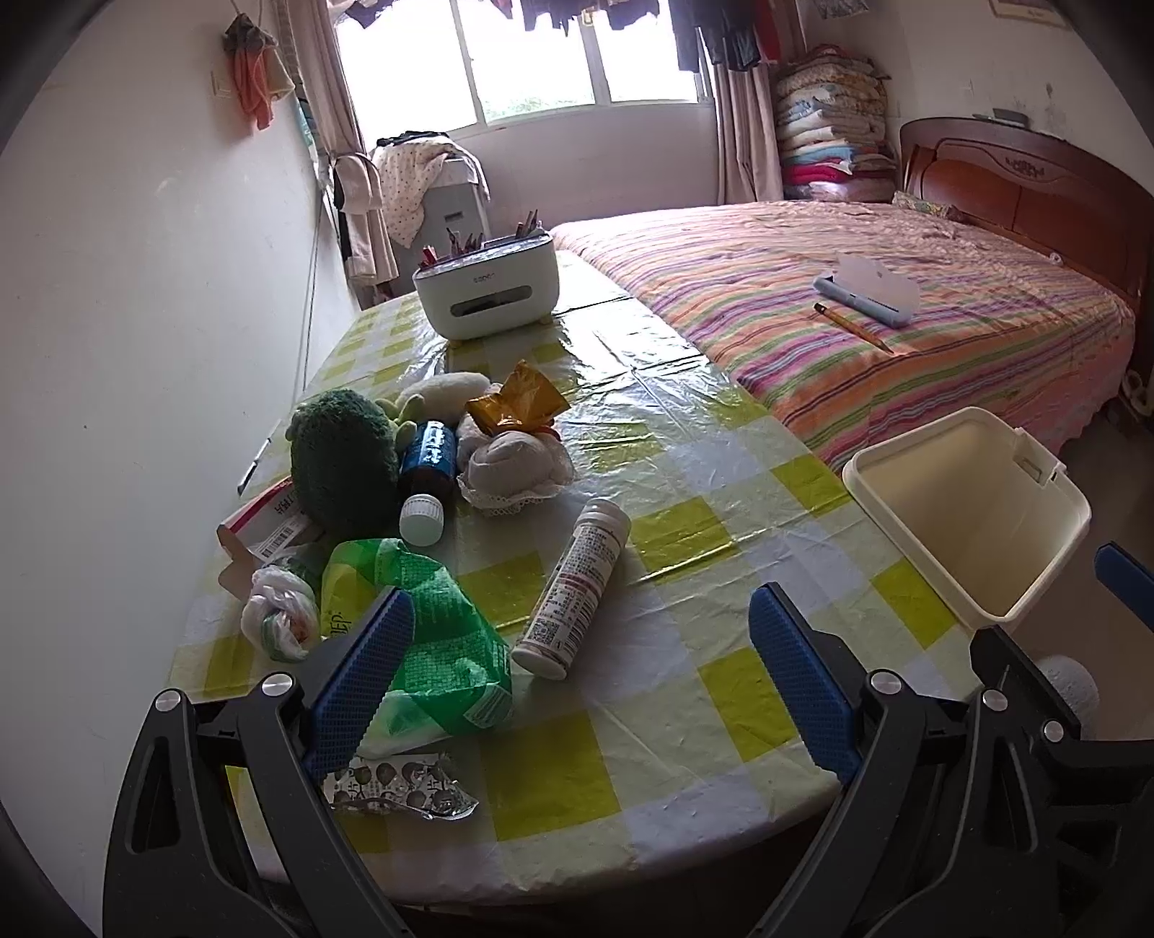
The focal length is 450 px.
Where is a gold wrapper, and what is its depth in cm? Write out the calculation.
Location: (516, 403)
Edges: (485, 434), (552, 382)
Apparent size = √((552 - 485)² + (434 - 382)²) = 85 px
Physical size ≈ 6.5 cm
Depth = focal length · physical size / apparent size = 450 · 6.5 / 85 = 34.4 cm
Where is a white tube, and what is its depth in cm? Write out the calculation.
Location: (573, 589)
Edges: (550, 576), (600, 601)
Apparent size = √((600 - 550)² + (601 - 576)²) = 56 px
Physical size ≈ 2.9 cm
Depth = focal length · physical size / apparent size = 450 · 2.9 / 56 = 23.3 cm
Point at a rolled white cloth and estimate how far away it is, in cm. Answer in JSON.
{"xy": [516, 462], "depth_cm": 29.9}
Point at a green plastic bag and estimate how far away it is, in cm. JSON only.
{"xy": [426, 636], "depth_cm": 21.4}
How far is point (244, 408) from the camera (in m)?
0.719
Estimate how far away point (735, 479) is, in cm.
29.8
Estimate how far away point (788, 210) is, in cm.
121.4
